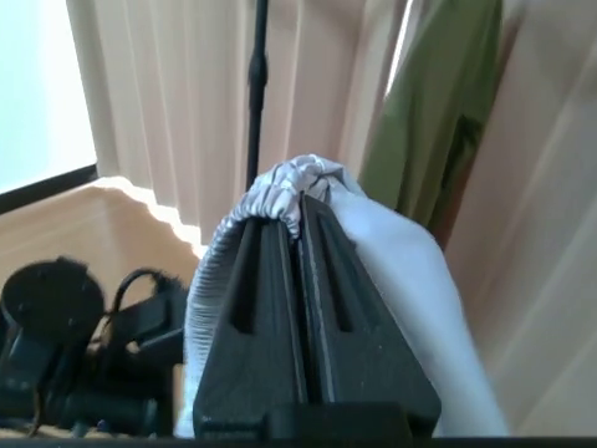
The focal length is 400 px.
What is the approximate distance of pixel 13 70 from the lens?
1.40 meters

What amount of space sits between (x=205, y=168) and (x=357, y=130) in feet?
1.66

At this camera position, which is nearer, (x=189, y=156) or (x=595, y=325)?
(x=595, y=325)

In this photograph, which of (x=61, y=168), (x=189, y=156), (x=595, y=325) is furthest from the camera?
(x=61, y=168)

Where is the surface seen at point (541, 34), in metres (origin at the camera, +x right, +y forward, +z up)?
(0.332, 0.584, 0.261)

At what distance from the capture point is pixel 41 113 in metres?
1.53

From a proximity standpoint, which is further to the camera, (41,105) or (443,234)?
(41,105)

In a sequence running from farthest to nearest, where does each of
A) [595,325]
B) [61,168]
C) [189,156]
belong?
[61,168]
[189,156]
[595,325]

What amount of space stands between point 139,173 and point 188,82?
1.549ft

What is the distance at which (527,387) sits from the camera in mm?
881

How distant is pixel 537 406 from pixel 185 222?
3.551 feet

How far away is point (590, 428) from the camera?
84.6 cm

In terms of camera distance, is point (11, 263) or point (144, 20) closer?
point (144, 20)

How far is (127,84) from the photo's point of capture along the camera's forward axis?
3.752 feet

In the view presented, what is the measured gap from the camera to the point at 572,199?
668mm

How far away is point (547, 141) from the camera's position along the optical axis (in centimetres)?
64.4

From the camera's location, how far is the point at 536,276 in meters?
0.76

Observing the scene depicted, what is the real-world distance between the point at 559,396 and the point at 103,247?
1.36 metres

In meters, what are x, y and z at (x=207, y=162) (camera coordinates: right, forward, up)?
(-0.257, 1.118, 0.172)

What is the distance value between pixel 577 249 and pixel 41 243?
5.113 ft

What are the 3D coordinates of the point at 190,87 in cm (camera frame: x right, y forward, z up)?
(-27.3, 100.2, 34.5)

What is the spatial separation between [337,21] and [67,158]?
1.47 metres

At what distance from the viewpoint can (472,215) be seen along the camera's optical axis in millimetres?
764
